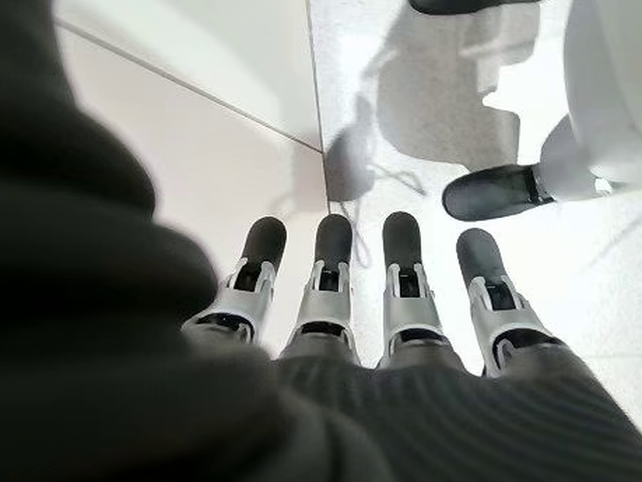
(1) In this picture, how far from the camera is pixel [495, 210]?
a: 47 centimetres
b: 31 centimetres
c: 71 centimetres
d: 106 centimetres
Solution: a
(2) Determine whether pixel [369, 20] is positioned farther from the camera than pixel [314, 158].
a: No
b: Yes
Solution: b
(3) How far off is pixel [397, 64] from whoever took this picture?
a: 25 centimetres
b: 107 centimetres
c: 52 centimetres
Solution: c
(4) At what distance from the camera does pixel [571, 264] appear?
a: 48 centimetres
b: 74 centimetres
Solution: a
